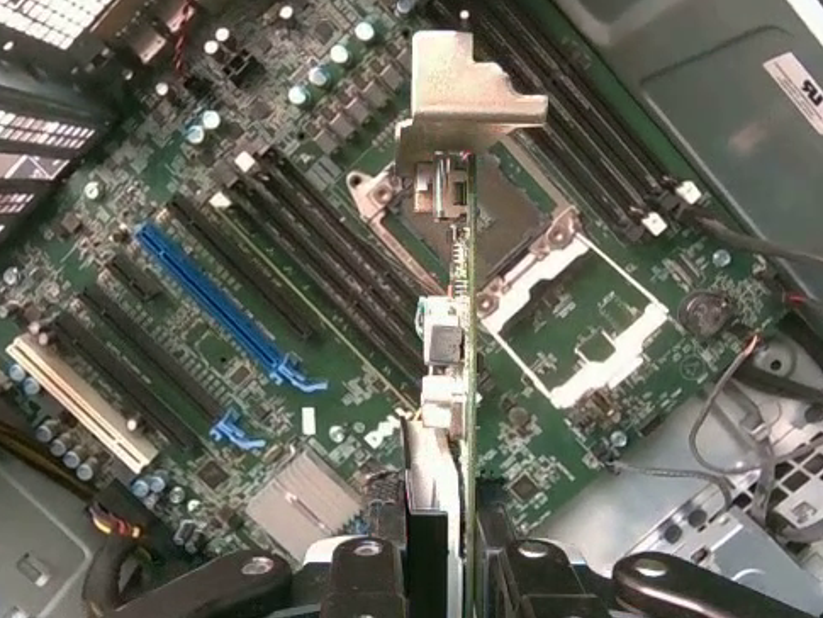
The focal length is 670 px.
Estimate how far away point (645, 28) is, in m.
0.26
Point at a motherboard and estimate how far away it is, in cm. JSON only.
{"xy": [201, 323], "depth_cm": 32.5}
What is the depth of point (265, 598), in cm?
9.6
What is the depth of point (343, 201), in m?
0.32
